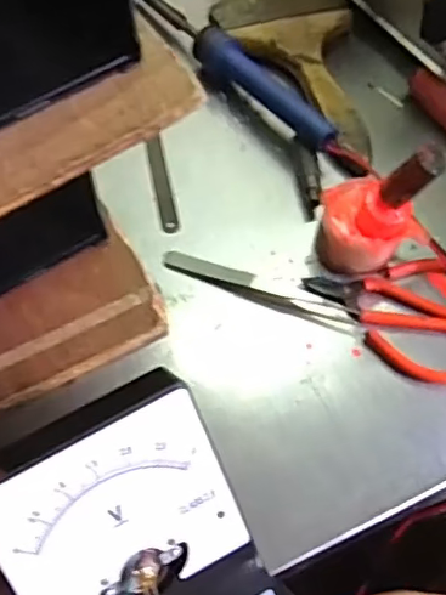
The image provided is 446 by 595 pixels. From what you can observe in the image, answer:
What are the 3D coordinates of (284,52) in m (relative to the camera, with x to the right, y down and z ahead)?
(0.043, -0.168, 0.488)

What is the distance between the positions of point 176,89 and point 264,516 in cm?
19.7

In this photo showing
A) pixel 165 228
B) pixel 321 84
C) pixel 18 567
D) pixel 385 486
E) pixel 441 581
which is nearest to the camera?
pixel 18 567

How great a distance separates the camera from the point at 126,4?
259 mm

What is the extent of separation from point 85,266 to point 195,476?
6.46 inches

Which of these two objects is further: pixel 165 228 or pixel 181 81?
pixel 165 228

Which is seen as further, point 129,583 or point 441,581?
point 441,581

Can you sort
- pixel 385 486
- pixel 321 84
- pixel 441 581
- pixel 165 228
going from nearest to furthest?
pixel 385 486 → pixel 165 228 → pixel 321 84 → pixel 441 581

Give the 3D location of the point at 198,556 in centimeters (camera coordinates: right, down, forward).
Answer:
(-1.0, 10.9, 28.0)

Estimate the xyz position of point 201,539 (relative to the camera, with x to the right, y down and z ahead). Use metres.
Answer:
(-0.009, 0.102, 0.279)

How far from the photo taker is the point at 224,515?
0.922 feet

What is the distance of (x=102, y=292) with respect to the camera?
38.6 cm

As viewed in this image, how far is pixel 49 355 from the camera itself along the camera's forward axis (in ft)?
1.188

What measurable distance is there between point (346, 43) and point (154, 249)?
0.827 feet

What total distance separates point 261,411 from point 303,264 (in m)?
0.100

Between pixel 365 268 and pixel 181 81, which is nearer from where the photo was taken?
pixel 181 81

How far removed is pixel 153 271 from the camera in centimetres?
40.1

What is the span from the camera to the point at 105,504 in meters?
0.259

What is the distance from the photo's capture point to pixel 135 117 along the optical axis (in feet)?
0.858

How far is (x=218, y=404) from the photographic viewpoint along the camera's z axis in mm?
355

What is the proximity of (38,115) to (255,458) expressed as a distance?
0.189 m

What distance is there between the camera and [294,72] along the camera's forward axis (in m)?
0.486

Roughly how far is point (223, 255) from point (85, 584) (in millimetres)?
212
